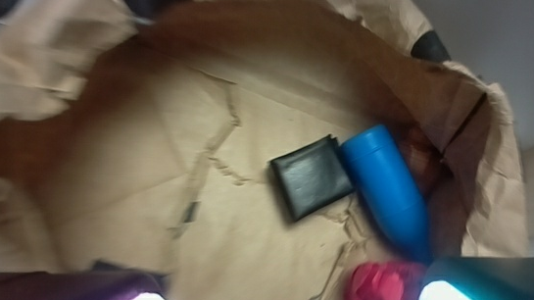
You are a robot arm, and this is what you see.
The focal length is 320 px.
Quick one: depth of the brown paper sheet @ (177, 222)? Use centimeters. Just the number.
23.8
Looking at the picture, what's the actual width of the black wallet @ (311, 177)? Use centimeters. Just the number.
5.5
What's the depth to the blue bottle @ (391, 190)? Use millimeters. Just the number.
235
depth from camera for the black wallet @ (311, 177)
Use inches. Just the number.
9.6
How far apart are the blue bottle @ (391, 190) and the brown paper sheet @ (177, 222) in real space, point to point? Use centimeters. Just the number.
15.9
